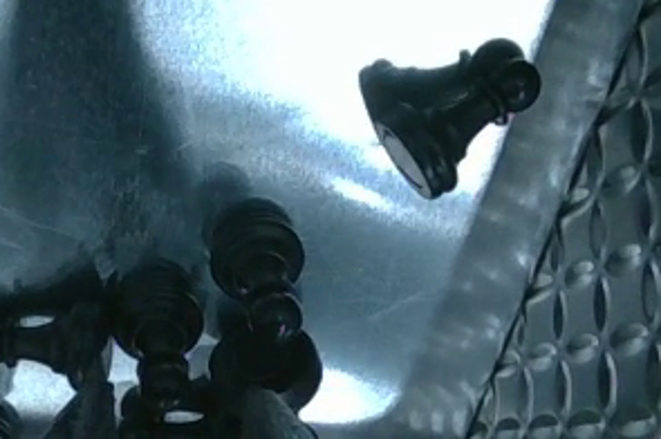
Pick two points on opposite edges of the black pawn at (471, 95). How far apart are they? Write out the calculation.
Real size ~ 2.6 cm
Opposite edges: (381, 141), (534, 65)
Apparent size = sqrt((534 - 381)**2 + (141 - 65)**2) = 171 px
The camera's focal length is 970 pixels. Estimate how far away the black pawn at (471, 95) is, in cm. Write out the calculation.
Distance from the camera = focal length * real size / apparent size = 970 * 2.6 / 171 = 14.7 cm
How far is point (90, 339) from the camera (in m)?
0.17
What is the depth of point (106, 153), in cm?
15.5
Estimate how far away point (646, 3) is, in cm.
14.6
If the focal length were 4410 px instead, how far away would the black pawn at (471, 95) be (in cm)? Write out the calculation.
Distance from the camera = focal length * real size / apparent size = 4410 * 2.6 / 171 = 67.1 cm
